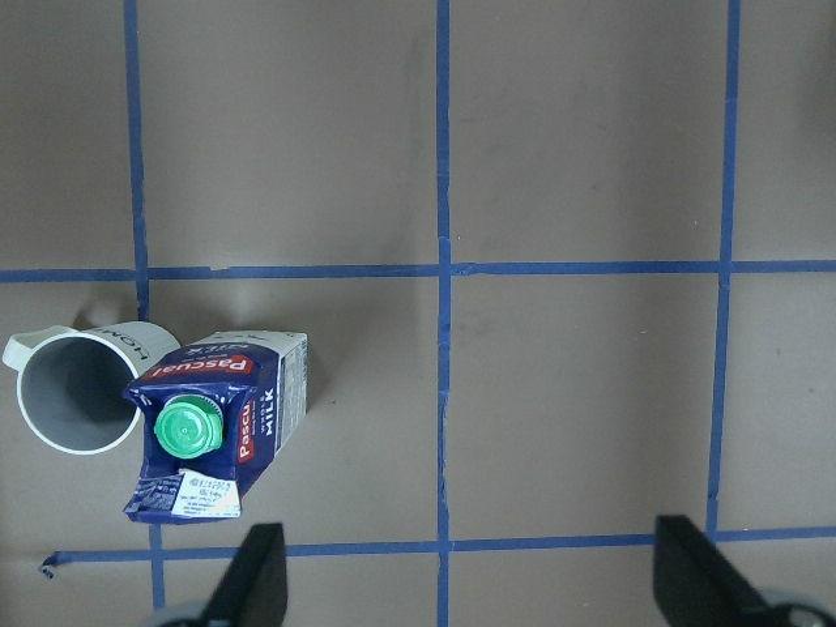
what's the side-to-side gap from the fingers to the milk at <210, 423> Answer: Close to 11.9 centimetres left.
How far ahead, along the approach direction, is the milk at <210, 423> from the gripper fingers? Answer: Looks like 14.9 centimetres.
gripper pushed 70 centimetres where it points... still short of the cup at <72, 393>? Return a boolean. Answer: false
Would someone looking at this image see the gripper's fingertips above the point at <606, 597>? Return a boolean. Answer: True.
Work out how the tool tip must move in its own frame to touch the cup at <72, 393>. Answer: It's 27.5 centimetres left, 3.5 centimetres down and 29.3 centimetres forward in the gripper's frame.
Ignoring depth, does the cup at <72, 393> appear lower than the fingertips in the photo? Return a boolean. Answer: False.
